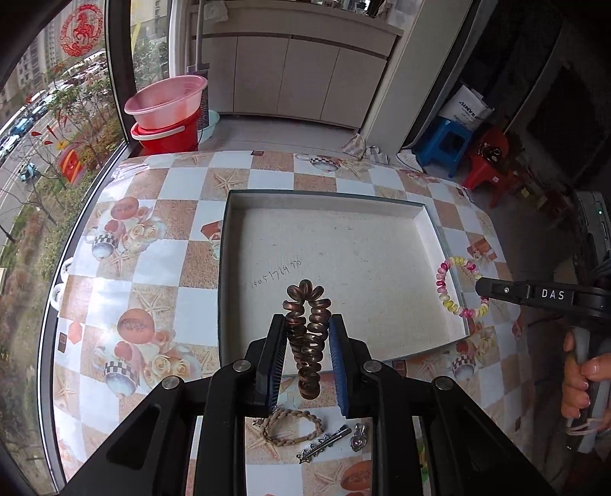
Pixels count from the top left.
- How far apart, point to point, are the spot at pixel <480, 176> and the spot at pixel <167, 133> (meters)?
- ~1.994 m
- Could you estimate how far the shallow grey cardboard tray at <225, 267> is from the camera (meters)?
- ~0.244 m
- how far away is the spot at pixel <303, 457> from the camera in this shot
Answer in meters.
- ~0.174 m
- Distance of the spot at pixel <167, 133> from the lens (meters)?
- ~0.743 m
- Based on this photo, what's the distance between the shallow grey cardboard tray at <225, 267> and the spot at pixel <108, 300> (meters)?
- ~0.164 m
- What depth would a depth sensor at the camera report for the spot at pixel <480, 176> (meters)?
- ~1.354 m
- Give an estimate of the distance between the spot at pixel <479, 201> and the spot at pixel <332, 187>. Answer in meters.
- ~1.812 m
